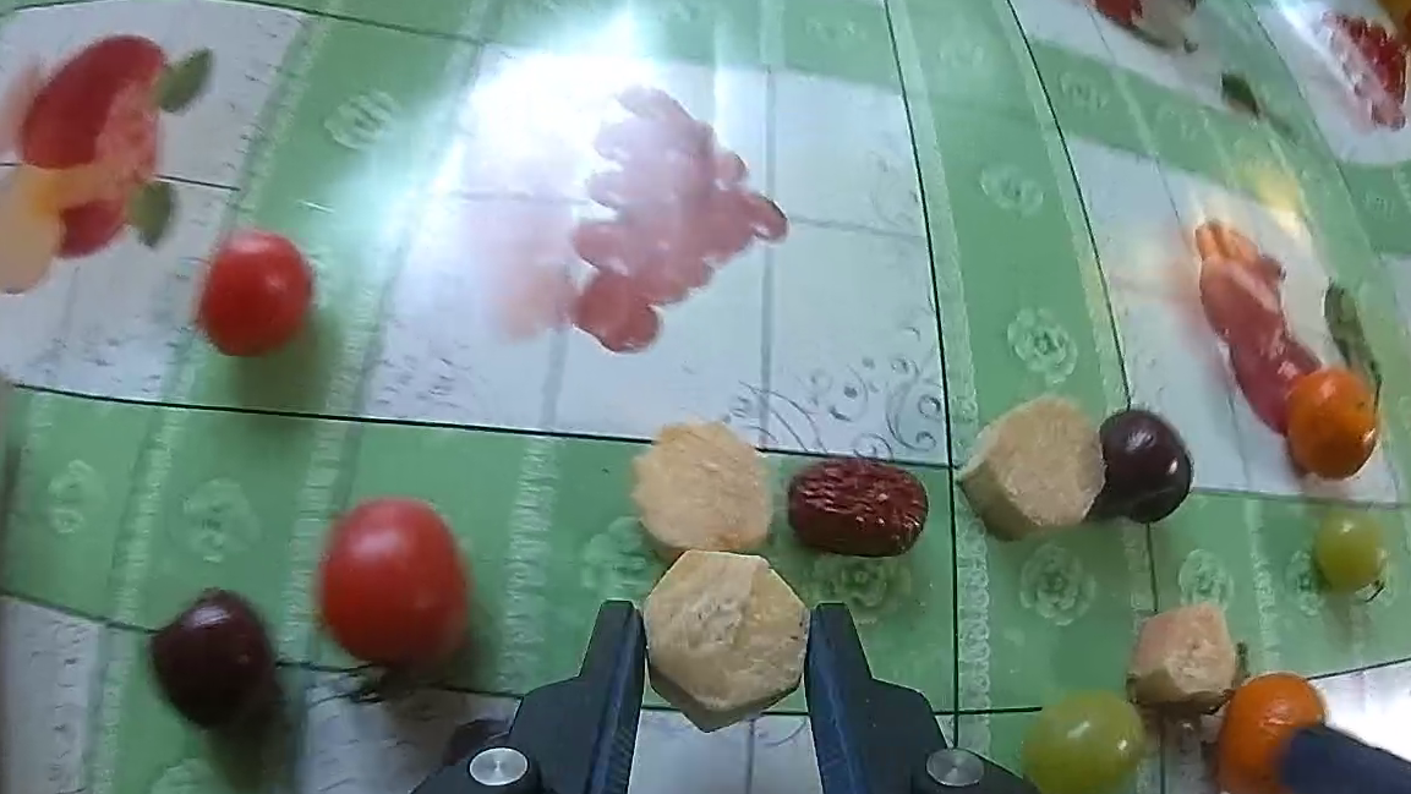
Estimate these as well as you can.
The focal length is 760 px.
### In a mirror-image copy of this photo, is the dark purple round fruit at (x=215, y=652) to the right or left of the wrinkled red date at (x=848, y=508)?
Right

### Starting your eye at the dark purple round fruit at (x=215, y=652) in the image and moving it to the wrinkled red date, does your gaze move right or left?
Right

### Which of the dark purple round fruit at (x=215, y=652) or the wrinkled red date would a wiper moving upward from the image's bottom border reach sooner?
The dark purple round fruit

